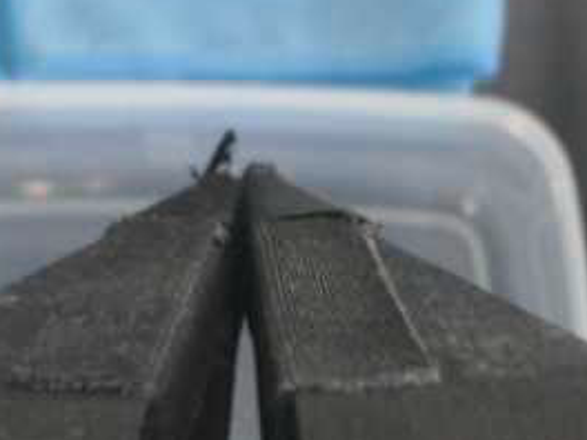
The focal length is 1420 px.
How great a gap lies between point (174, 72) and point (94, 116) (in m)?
0.03

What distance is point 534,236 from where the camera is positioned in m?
0.38

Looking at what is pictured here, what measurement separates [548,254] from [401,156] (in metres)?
0.05

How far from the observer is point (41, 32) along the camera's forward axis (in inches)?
15.92

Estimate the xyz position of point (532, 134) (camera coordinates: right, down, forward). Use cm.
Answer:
(6.0, -2.1, 35.5)

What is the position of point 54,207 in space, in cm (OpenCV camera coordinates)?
(-6.8, -0.3, 40.4)

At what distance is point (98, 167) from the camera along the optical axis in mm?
399

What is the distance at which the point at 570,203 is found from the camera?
349 millimetres

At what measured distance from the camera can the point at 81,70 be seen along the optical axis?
40.3cm

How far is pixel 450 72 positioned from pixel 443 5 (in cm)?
2.1

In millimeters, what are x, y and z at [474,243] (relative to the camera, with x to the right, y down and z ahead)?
(53, 7, 414)

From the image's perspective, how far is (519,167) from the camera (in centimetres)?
36.8

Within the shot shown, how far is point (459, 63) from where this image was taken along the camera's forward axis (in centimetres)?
40.9

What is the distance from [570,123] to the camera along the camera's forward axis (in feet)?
1.38

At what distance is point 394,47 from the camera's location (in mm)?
407
